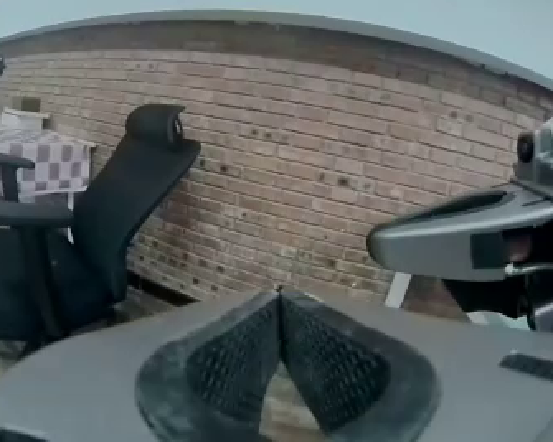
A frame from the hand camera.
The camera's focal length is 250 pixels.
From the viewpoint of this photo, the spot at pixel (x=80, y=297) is 25 in away.
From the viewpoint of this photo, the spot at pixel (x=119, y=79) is 41 in away.
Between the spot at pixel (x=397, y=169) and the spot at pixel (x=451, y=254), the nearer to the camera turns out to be the spot at pixel (x=451, y=254).
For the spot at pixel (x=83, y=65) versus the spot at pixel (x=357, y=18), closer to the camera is the spot at pixel (x=357, y=18).
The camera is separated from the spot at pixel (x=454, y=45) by 25 in.
